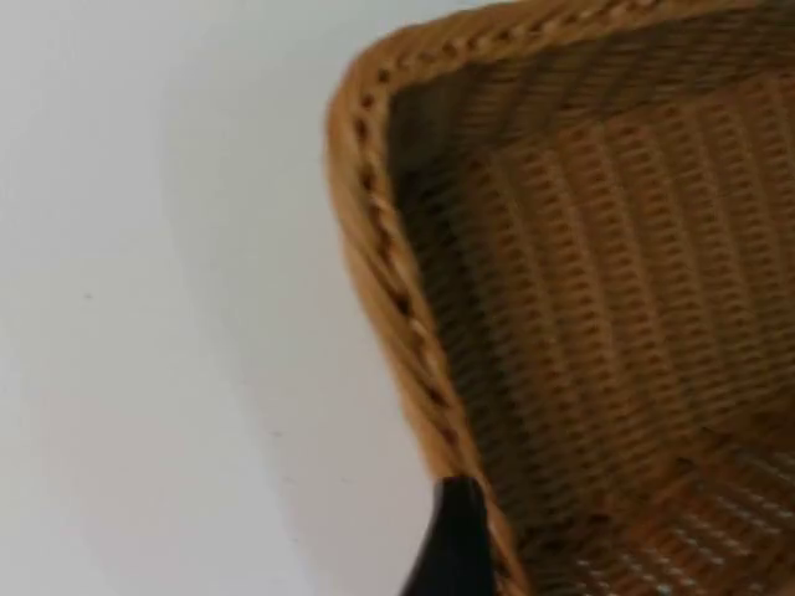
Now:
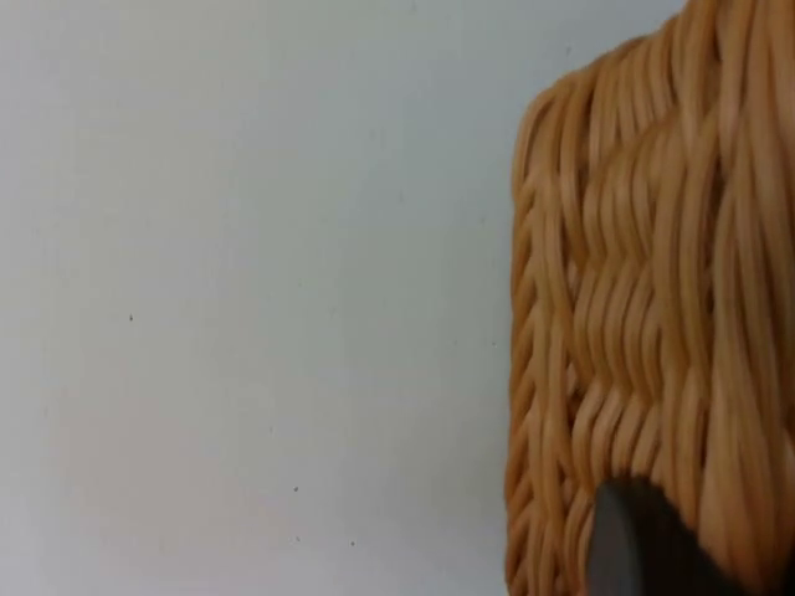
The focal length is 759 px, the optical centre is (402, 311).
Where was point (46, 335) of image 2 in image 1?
[33, 329]
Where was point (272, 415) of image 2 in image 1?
[253, 377]
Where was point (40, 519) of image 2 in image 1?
[55, 489]
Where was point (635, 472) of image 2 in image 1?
moved
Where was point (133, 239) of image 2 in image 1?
[95, 234]
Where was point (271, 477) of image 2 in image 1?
[261, 433]
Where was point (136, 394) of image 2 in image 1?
[122, 371]
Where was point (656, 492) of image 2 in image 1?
on the gripper
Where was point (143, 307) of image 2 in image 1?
[115, 294]
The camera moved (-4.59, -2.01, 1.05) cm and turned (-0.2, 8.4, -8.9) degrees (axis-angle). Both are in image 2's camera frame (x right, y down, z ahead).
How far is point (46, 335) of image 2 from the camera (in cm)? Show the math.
Match in image 1: (33, 329)
Lens distortion: small
With the camera's turn undone = (33, 329) rotated by (0.2, -8.4, 8.9) degrees = (-114, 256)
Disparity in x = -114 - 46 = -160 px
Pixels from centre = -114 - 402 = -516 px
Depth = (focal length * move right - pixels from centre * move ahead) / disparity = (759 * (-4.59) - (-516) * 1.05) / (-160) = (-3483.81 - (-541.8)) / (-160) = -2942.01 / (-160) = 18.4 cm
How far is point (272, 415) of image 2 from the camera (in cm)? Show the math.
Match in image 1: (253, 377)
Lens distortion: small
With the camera's turn undone = (253, 377) rotated by (0.2, -8.4, 8.9) degrees = (125, 343)
Disparity in x = 125 - 272 = -147 px
Pixels from centre = 125 - 402 = -277 px
Depth = (focal length * move right - pixels from centre * move ahead) / disparity = (759 * (-4.59) - (-277) * 1.05) / (-147) = (-3483.81 - (-290.85)) / (-147) = -3192.96 / (-147) = 21.7 cm
